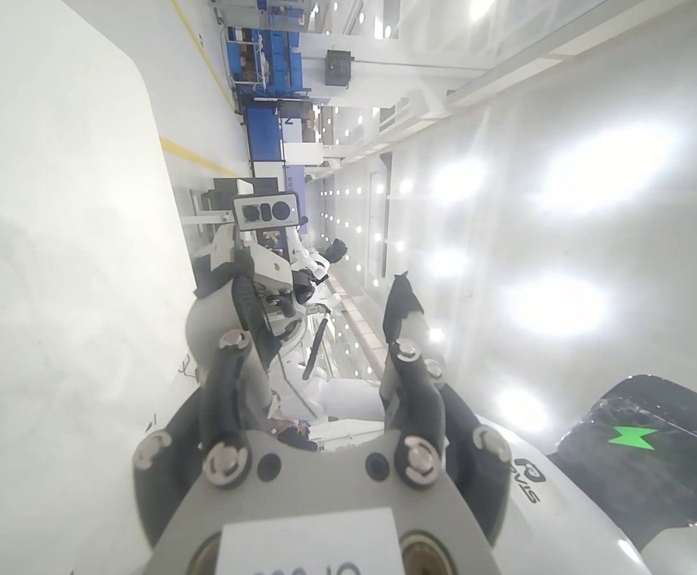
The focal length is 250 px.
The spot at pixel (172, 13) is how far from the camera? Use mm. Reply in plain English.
The spot at pixel (172, 13) lies at roughly 2276mm from the camera.
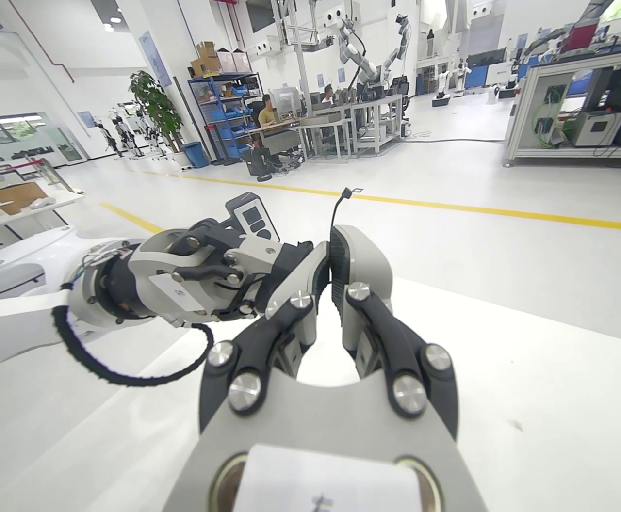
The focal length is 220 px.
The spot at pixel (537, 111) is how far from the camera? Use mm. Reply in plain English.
The spot at pixel (537, 111) lies at roughly 2172mm from the camera.
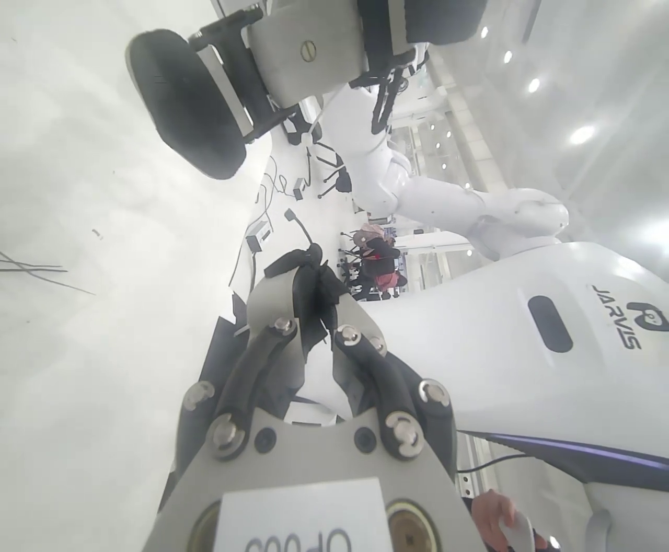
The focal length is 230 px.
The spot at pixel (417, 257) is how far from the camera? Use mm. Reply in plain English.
The spot at pixel (417, 257) lies at roughly 5285mm from the camera.
